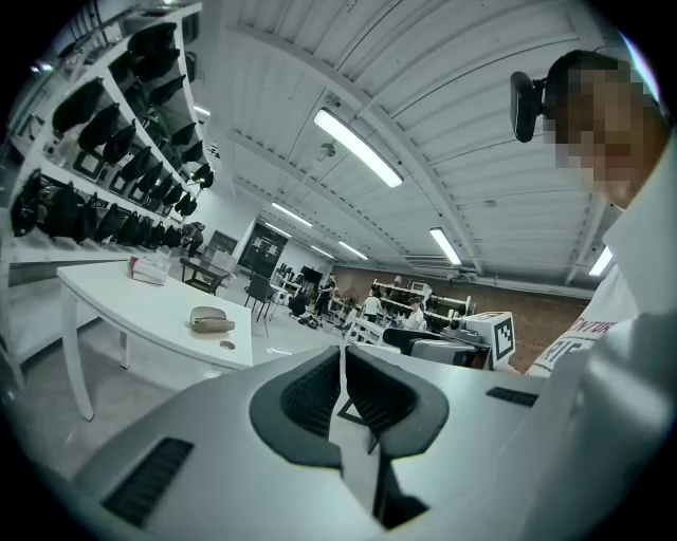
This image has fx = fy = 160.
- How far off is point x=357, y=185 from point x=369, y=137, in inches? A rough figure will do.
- About 40 inches.
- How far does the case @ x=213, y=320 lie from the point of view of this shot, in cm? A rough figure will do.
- About 47 centimetres.
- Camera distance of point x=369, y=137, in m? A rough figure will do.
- About 1.58 metres.
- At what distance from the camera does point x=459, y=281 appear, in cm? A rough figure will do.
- About 341 centimetres.
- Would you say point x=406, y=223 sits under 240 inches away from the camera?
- Yes.
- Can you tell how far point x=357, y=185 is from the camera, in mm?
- About 2598 millimetres.
